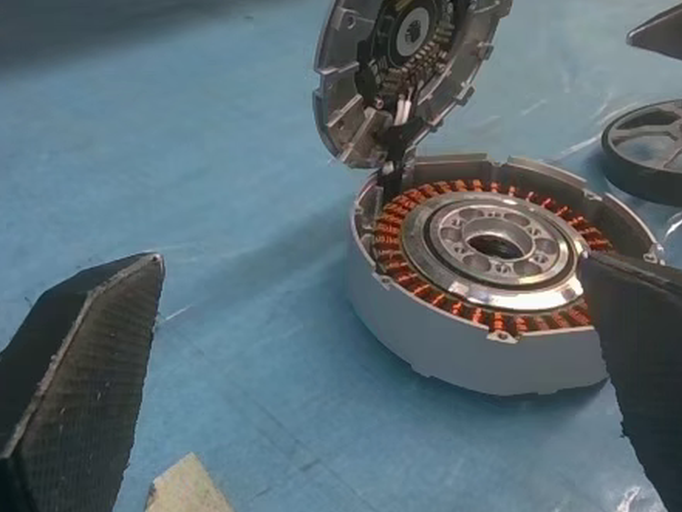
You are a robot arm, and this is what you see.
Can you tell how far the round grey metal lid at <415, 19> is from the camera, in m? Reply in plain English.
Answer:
Measured from the camera, the round grey metal lid at <415, 19> is 0.181 m away.
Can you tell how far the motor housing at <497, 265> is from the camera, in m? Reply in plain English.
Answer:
Measured from the camera, the motor housing at <497, 265> is 0.184 m away.
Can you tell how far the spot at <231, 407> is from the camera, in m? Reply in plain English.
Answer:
Measured from the camera, the spot at <231, 407> is 0.169 m away.
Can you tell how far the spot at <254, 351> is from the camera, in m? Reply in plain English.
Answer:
Measured from the camera, the spot at <254, 351> is 0.185 m away.
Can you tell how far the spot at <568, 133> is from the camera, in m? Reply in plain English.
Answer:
Measured from the camera, the spot at <568, 133> is 0.315 m away.
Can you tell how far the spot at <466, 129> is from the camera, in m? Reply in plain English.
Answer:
Measured from the camera, the spot at <466, 129> is 0.311 m away.
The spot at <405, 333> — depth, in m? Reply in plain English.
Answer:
The camera is separated from the spot at <405, 333> by 0.173 m.
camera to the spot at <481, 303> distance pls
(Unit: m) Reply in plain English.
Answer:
The distance from the camera to the spot at <481, 303> comes out to 0.172 m.
